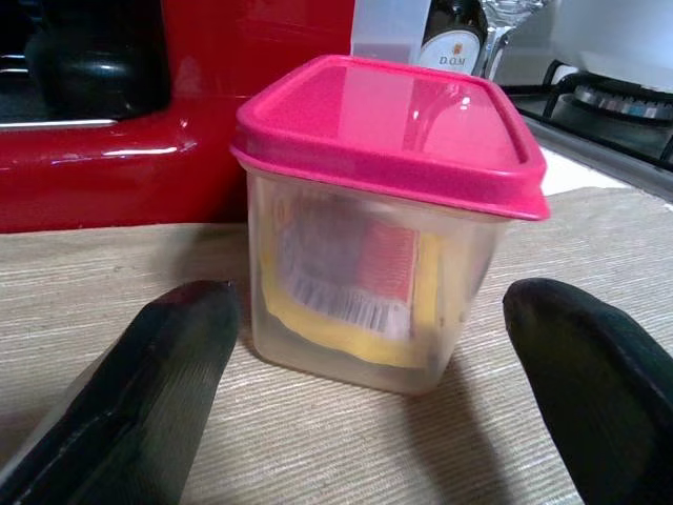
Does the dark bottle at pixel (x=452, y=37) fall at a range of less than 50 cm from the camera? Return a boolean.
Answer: True
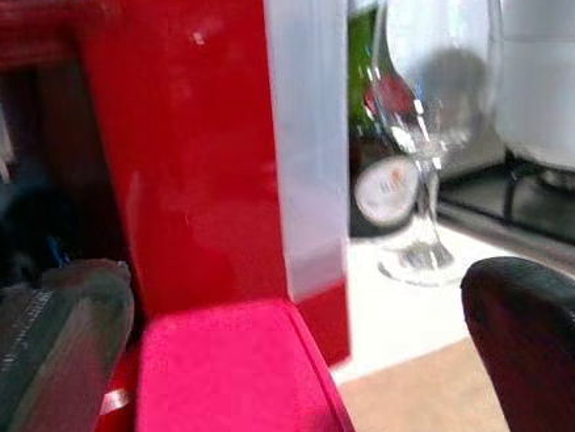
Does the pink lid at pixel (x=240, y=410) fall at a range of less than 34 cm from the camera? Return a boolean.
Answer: True
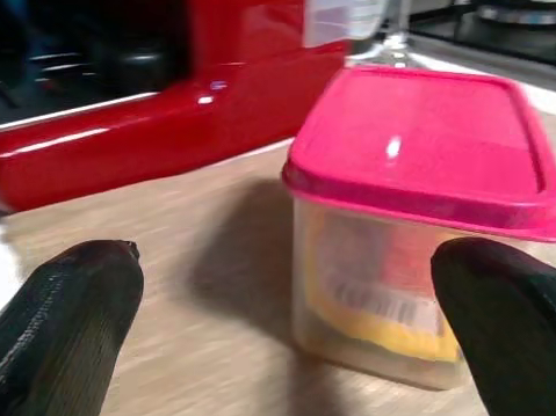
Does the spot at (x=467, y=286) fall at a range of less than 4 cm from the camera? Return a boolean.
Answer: False
